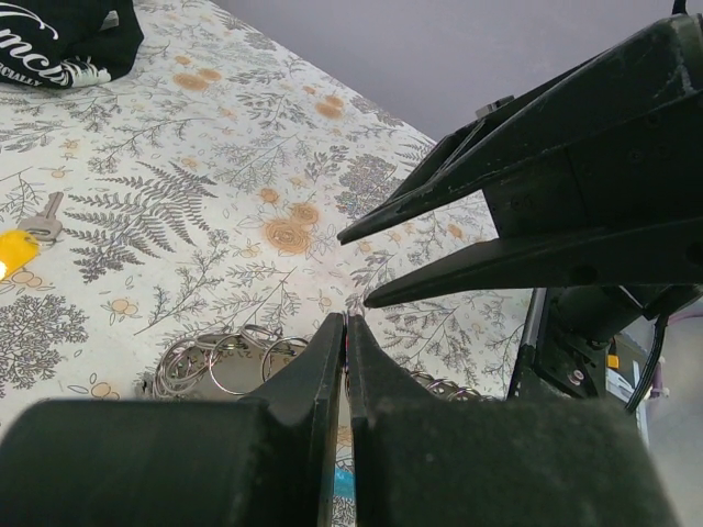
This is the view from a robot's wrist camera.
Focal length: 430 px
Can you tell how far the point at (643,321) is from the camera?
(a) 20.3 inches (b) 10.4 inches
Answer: a
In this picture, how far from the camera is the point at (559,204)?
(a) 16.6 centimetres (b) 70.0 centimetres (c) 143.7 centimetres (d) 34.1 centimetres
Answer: a
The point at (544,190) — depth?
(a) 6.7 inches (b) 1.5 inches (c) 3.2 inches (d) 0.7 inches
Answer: a
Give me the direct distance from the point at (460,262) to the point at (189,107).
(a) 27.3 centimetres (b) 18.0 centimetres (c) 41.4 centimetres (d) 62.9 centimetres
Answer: c
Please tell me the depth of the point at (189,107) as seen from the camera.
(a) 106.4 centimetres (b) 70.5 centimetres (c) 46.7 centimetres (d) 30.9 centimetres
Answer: c
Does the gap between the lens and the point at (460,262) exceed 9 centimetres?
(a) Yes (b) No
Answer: a
